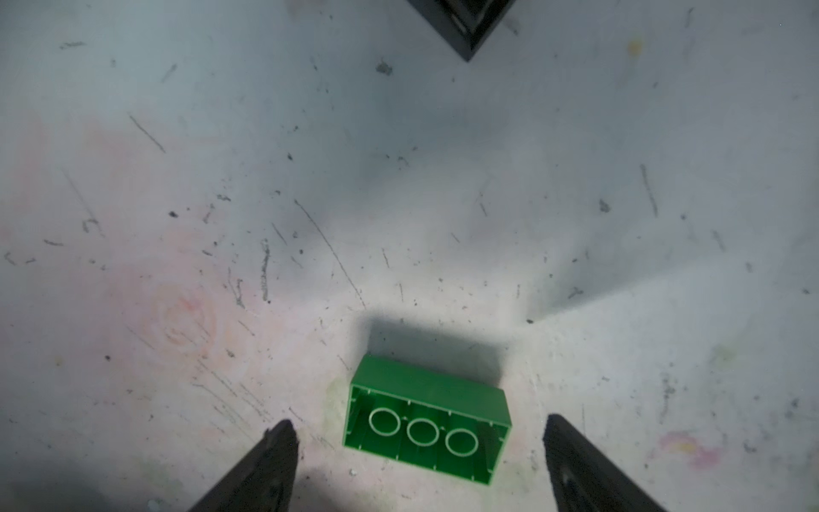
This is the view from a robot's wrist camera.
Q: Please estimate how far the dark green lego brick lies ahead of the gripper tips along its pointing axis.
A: 1.5 centimetres
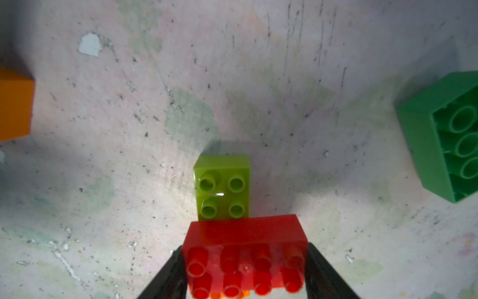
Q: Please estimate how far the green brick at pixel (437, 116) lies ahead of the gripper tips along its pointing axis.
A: 2.1 centimetres
